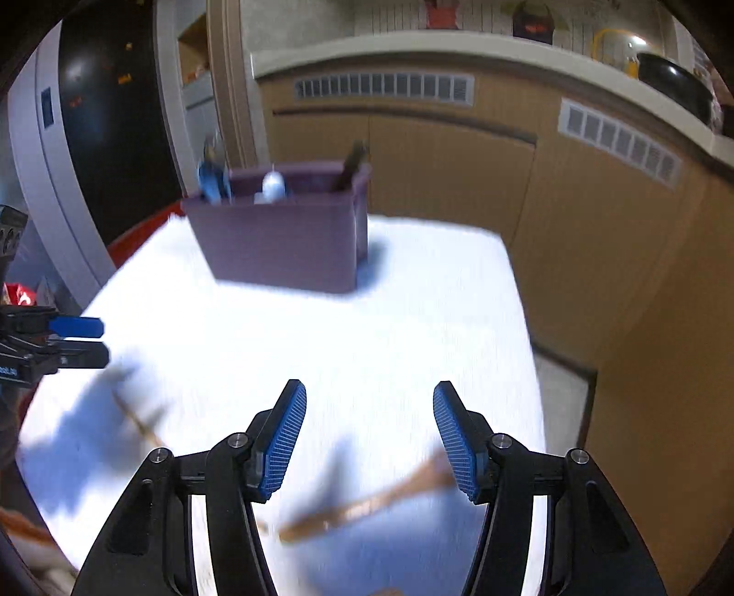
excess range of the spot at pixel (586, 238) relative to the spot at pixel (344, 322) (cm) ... 23.1
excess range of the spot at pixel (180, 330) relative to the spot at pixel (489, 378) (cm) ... 4.0
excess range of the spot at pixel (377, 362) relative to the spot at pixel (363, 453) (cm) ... 5.1
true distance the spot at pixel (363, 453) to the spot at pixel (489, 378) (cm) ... 11.6
